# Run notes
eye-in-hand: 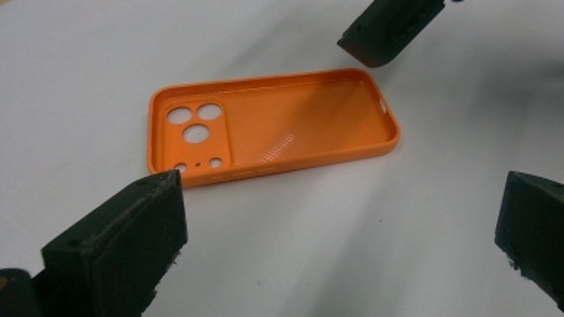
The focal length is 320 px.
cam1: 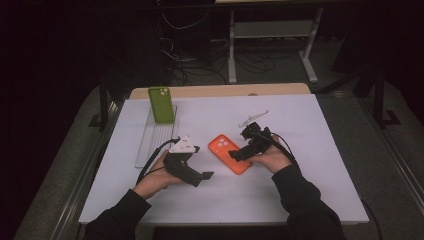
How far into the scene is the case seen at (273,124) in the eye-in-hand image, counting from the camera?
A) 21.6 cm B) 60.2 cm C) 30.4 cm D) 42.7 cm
A)
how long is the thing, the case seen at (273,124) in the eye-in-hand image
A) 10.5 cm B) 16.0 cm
B)
